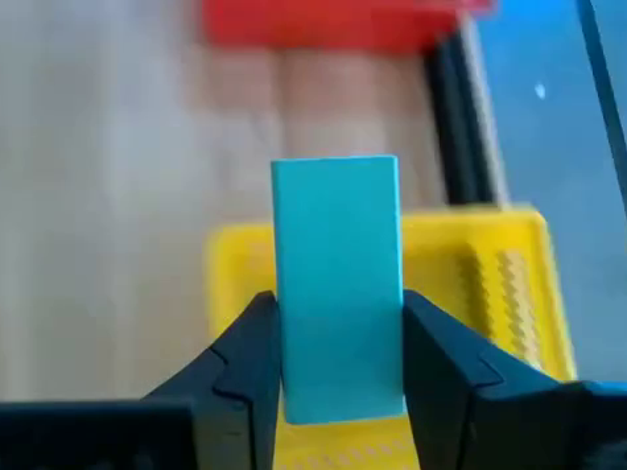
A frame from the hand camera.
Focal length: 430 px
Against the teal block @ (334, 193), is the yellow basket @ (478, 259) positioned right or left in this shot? right
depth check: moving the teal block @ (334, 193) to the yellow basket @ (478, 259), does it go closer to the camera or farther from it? farther
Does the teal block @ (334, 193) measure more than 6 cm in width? no
